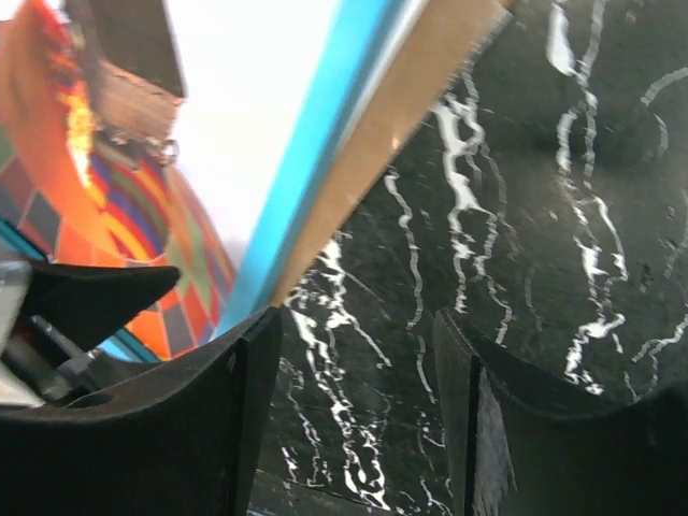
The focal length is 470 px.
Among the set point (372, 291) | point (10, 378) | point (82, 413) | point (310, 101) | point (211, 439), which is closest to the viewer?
point (82, 413)

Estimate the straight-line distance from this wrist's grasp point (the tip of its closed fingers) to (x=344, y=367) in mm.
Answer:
201

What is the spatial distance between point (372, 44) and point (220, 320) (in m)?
0.223

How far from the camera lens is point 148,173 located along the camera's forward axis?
34.7cm

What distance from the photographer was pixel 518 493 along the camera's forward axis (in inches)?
2.44

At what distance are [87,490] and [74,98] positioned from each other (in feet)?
1.200

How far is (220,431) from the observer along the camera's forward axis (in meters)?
0.092

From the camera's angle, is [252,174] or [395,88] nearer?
[395,88]

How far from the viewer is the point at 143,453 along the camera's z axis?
0.062m

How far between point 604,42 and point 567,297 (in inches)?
4.76

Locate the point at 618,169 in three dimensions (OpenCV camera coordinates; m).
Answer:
(0.122, -0.039, 0.198)

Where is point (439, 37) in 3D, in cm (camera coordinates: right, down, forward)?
(4.4, -10.1, 21.1)

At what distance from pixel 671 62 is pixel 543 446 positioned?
7.44 inches

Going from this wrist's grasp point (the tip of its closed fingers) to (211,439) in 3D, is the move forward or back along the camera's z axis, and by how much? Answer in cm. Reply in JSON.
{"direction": "back", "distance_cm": 6.3}

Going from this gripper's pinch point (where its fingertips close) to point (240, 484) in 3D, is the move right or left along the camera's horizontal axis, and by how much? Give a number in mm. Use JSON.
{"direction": "left", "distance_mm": 27}

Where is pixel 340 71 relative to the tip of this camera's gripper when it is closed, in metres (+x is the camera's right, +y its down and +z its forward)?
(-0.005, -0.105, 0.066)

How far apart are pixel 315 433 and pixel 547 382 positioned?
13.42 inches

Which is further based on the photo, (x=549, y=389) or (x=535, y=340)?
(x=535, y=340)

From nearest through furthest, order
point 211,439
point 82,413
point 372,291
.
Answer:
point 82,413
point 211,439
point 372,291

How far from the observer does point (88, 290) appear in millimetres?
280

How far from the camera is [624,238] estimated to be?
0.208 m

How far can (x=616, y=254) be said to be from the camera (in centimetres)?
21.3

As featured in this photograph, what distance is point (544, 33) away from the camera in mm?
191

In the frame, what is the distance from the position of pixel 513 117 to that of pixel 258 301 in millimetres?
197

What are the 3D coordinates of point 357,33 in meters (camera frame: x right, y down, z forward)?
(0.006, -0.098, 0.205)

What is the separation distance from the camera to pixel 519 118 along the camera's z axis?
8.27 inches

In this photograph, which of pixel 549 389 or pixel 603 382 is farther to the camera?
pixel 603 382
